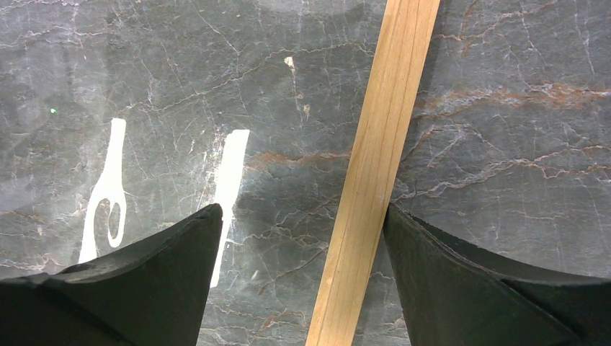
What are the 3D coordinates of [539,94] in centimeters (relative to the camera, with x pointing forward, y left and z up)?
(13.8, -10.5, 3.6)

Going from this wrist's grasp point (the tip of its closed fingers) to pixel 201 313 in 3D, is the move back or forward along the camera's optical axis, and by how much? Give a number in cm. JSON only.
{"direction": "back", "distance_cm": 2.8}

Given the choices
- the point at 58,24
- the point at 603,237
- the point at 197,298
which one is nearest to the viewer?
the point at 197,298

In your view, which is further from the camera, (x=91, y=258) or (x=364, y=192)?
(x=91, y=258)

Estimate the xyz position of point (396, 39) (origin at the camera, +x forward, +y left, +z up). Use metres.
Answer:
(0.137, -0.041, 0.060)

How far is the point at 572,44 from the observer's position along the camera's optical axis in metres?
0.134

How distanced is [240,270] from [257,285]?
12 mm

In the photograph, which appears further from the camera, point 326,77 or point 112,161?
point 112,161

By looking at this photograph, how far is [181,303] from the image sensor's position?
10.2 cm

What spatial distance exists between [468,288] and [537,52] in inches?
4.79

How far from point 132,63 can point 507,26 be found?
0.610 ft

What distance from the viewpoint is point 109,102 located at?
0.171 metres

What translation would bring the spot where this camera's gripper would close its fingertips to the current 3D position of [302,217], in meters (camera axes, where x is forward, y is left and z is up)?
(0.011, 0.000, -0.005)

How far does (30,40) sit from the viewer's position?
0.175 meters

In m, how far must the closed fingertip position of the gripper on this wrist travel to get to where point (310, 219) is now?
0.013

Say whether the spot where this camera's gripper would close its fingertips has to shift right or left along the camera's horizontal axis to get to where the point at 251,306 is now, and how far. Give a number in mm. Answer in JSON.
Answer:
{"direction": "left", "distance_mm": 28}

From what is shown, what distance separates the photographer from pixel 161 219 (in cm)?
17.3

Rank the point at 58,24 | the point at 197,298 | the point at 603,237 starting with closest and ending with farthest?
the point at 197,298 → the point at 603,237 → the point at 58,24

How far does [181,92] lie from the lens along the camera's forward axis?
0.164m

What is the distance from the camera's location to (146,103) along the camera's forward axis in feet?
0.550

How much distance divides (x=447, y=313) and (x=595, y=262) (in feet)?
0.362

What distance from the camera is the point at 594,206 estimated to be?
0.455 ft

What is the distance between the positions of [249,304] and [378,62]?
14.0cm

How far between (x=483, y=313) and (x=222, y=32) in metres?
0.159

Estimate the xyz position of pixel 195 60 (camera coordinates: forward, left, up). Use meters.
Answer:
(0.161, 0.056, 0.059)

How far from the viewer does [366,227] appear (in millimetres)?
146

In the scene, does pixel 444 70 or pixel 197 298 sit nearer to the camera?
pixel 197 298
